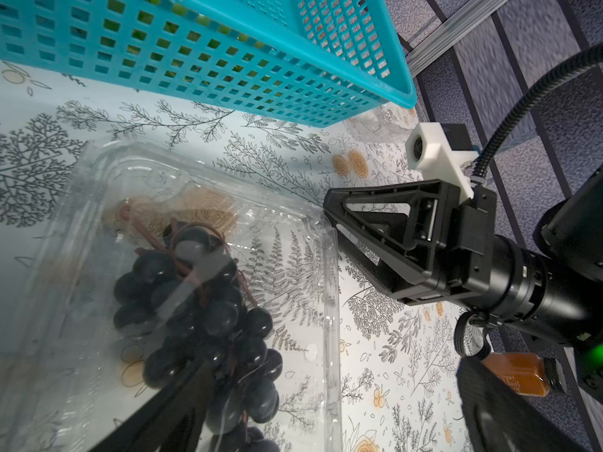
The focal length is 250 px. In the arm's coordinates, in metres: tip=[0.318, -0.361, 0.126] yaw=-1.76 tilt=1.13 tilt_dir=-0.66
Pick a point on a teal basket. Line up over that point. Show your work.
Teal basket: at (190, 49)
Going straight down, the gripper lands at: (217, 366)
Offset right in the picture: about -0.072 m
Offset up in the picture: about 0.153 m
Picture right, in the arm's axes = (cos(yaw), sin(yaw)) = (cos(-1.76), sin(-1.76)) = (-0.188, -0.982)
Picture up, in the arm's axes = (-sin(yaw), cos(yaw)) = (0.982, -0.188)
Move = offset right * picture right + offset up * picture up = -0.072 * (-0.188, -0.982) + 0.153 * (0.982, -0.188) = (0.164, 0.042) m
Target = tip + move = (0.318, -0.361) + (0.164, 0.042) = (0.482, -0.319) m
Distance to move = sqrt(0.164^2 + 0.042^2) = 0.169 m
Lined up before the move (within 0.02 m)? 0.169 >= 0.02, so no
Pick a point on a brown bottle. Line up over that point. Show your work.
Brown bottle: at (531, 375)
Going straight down, the gripper lands at: (217, 366)
Offset right in the picture: about 0.420 m
Offset up in the picture: about -0.014 m
Picture right, in the arm's axes = (cos(yaw), sin(yaw)) = (cos(-1.76), sin(-1.76)) = (-0.188, -0.982)
Picture up, in the arm's axes = (-sin(yaw), cos(yaw)) = (0.982, -0.188)
Move = offset right * picture right + offset up * picture up = 0.420 * (-0.188, -0.982) + (-0.014) * (0.982, -0.188) = (-0.093, -0.410) m
Target = tip + move = (0.318, -0.361) + (-0.093, -0.410) = (0.225, -0.771) m
Distance to move = sqrt((-0.093)^2 + (-0.410)^2) = 0.420 m
Lined up before the move (within 0.02 m)? 0.420 >= 0.02, so no
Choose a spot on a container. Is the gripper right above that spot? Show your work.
Container: at (72, 390)
Going straight down, the gripper lands at: (217, 366)
Offset right in the picture: about -0.067 m
Offset up in the picture: about -0.009 m
Picture right, in the arm's axes = (cos(yaw), sin(yaw)) = (cos(-1.76), sin(-1.76)) = (-0.188, -0.982)
Picture up, in the arm's axes = (-sin(yaw), cos(yaw)) = (0.982, -0.188)
Move = offset right * picture right + offset up * picture up = -0.067 * (-0.188, -0.982) + (-0.009) * (0.982, -0.188) = (0.004, 0.067) m
Target = tip + move = (0.318, -0.361) + (0.004, 0.067) = (0.322, -0.294) m
Distance to move = sqrt(0.004^2 + 0.067^2) = 0.067 m
Lined up (within 0.02 m)? 0.067 >= 0.02, so no
